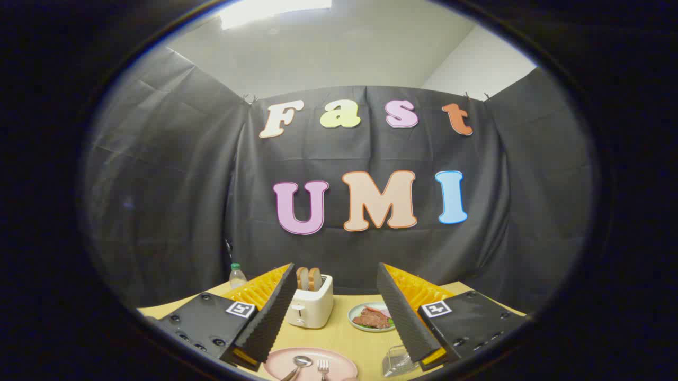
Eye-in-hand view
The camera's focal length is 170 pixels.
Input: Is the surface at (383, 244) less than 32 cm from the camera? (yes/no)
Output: No
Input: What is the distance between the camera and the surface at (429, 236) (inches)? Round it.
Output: Approx. 28 in
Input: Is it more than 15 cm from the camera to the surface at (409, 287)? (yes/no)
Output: No
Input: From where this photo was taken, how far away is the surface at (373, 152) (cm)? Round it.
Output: Approx. 81 cm
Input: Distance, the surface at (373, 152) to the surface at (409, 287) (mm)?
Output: Approx. 794 mm
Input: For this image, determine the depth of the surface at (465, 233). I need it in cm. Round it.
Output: Approx. 67 cm
